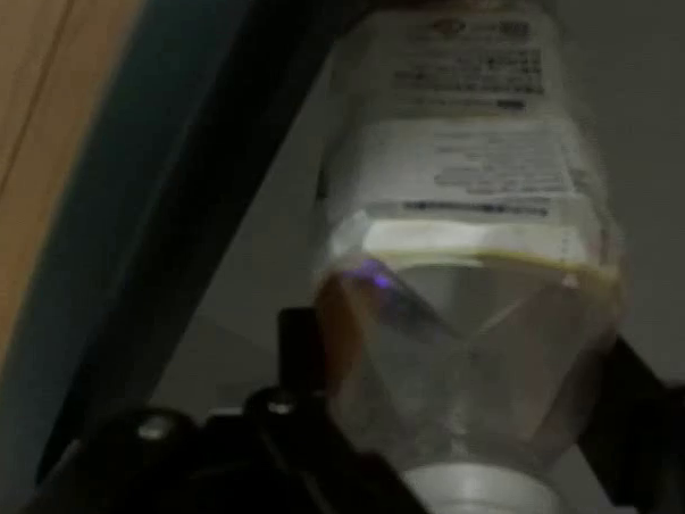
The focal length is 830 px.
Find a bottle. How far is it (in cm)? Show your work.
Location: (467, 264)
Endpoints: (323, 223), (614, 223)
Size in pixels = 614 - 323 = 291 px
Real size ≈ 5.0 cm
Depth = focal length * real size / size in pixels = 830 * 5.0 / 291 = 14.3 cm
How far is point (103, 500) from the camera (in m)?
0.10
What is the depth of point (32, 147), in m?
0.18
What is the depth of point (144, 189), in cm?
11.5
